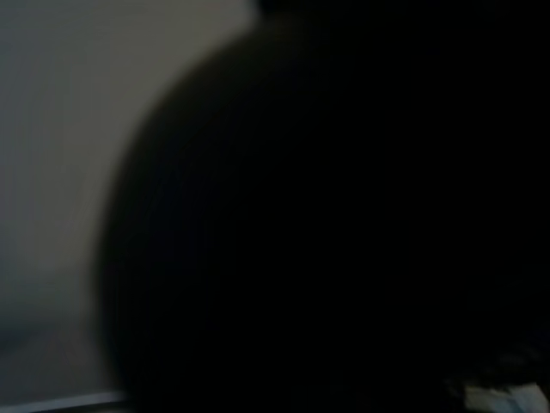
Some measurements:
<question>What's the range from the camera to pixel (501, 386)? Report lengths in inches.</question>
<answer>The depth is 7.8 in.</answer>
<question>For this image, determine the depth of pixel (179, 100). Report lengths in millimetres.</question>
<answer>Around 230 mm.</answer>
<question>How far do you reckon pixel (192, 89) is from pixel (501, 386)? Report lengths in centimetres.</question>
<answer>It comes to 25.5 cm.</answer>
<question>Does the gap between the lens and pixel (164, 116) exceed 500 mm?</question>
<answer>No</answer>
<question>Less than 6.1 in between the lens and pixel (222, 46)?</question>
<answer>No</answer>
